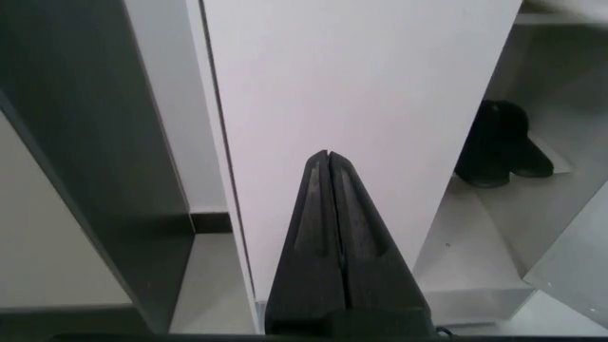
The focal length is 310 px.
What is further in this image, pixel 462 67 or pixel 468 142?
pixel 468 142

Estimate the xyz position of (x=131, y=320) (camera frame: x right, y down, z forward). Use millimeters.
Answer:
(-294, 248, 526)

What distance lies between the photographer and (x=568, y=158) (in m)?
0.446

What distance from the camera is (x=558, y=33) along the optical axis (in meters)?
0.467

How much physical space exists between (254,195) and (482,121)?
0.386 m

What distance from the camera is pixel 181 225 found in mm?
671

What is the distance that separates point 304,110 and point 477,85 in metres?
0.159

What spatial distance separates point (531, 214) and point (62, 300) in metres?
0.763

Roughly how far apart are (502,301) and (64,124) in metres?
0.717

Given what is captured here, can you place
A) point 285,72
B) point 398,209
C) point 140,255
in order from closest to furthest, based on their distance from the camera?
point 285,72
point 398,209
point 140,255

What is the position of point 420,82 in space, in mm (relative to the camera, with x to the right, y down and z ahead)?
(104, -83, 274)

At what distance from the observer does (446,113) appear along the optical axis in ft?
0.973

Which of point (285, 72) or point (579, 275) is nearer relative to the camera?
point (285, 72)

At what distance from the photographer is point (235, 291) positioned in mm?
652

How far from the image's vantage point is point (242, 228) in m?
0.383

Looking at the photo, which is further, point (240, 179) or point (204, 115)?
point (204, 115)

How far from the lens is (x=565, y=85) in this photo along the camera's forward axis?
1.483 ft

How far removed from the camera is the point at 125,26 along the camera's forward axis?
1.476ft

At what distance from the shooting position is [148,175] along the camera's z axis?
1.720 ft

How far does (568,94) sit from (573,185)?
134mm

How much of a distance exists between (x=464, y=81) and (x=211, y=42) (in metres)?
0.220

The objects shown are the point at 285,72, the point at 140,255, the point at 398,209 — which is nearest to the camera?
the point at 285,72

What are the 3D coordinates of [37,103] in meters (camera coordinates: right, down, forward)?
(-0.259, -0.071, 0.298)
